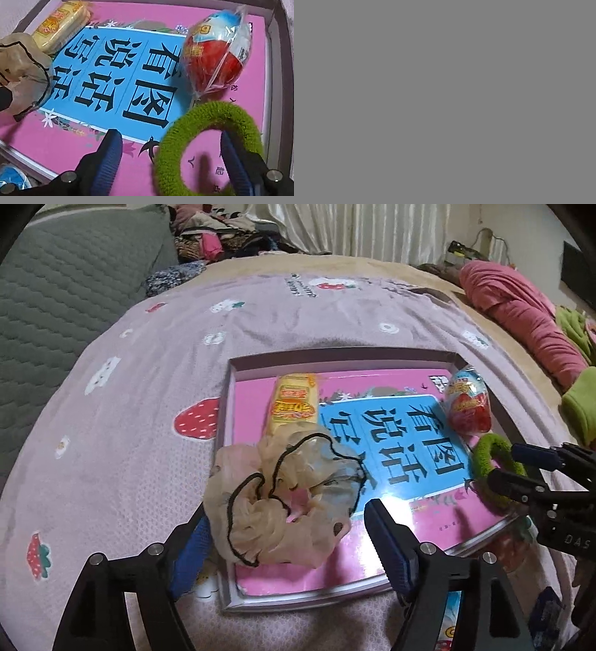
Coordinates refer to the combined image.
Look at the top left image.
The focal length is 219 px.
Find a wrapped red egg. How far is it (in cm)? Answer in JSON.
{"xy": [216, 56], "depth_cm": 14.4}
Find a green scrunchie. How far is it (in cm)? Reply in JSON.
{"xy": [207, 156], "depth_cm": 14.8}
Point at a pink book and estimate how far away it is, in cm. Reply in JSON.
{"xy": [140, 77], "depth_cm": 19.5}
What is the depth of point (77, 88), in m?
0.194
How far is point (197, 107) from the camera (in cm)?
15.4
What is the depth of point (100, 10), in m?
0.261
